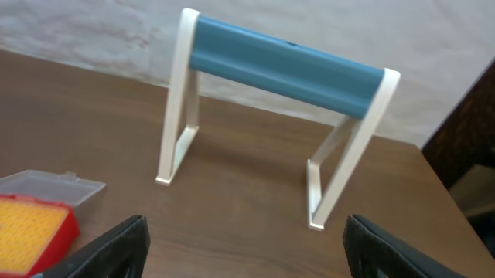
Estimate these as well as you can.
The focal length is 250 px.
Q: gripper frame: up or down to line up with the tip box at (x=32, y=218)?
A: down
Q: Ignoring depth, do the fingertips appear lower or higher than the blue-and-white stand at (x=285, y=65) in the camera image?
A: lower
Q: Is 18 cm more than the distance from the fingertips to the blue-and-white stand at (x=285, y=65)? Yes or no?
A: no
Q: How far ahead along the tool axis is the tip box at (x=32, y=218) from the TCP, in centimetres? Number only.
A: 15.1
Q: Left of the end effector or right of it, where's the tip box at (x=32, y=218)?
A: left
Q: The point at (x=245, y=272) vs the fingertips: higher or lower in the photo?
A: lower
